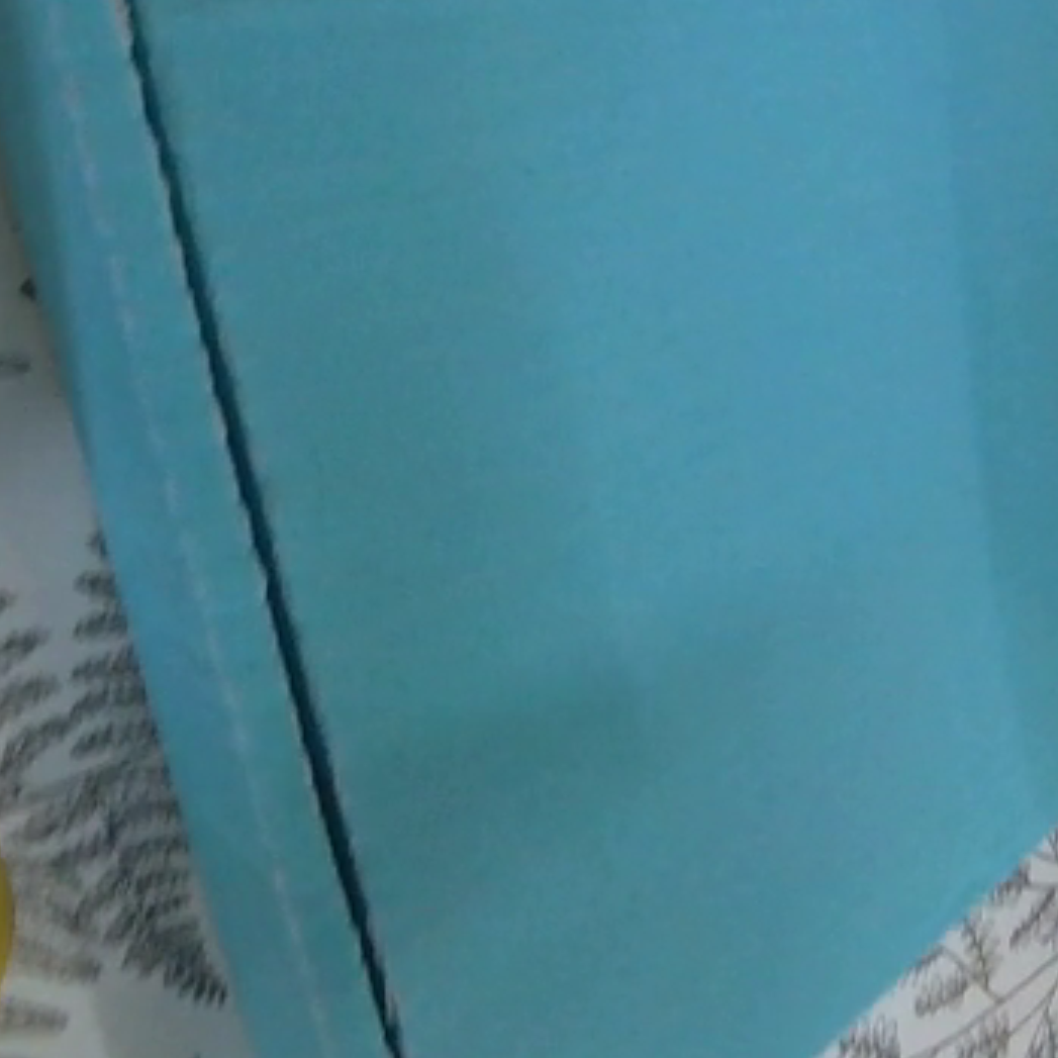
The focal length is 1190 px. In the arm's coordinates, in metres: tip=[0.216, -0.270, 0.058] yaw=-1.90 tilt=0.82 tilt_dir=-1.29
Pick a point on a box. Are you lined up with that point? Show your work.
Box: at (683, 483)
Where the gripper would land if it went straight down: (480, 809)
Error right in the image ≈ 0.024 m
Error up in the image ≈ 0.027 m
Image right, in the arm's axes = (cos(yaw), sin(yaw)) = (cos(-1.90), sin(-1.90)) = (-0.323, -0.946)
Image up, in the arm's axes = (-sin(yaw), cos(yaw)) = (0.946, -0.323)
Move = error right × image right + error up × image up = 0.024 × (-0.323, -0.946) + 0.027 × (0.946, -0.323) = (0.018, -0.031) m
Target = tip + move = (0.216, -0.270) + (0.018, -0.031) = (0.234, -0.301) m
Distance to move = √(0.018² + (-0.031)²) = 0.036 m
Lined up (within 0.02 m)? 0.036 ≥ 0.02, so no
